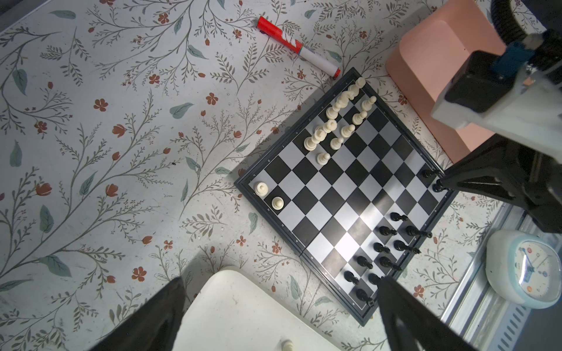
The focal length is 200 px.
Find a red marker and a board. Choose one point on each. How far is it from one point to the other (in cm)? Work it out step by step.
Red marker: at (266, 26), depth ≈ 30.0 cm
Board: at (342, 198), depth ≈ 27.9 cm
Offset in the image plane ≈ 26.5 cm
Depth offset = 30.0 - 27.9 = 2.1 cm
Straight-line distance = √(offset in the image plane² + depth offset²) = √(26.5² + 2.1²) = 26.6 cm
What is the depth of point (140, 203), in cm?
25.7
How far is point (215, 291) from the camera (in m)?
0.257
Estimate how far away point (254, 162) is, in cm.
26.7
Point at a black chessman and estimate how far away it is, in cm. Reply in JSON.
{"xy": [401, 246], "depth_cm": 27.7}
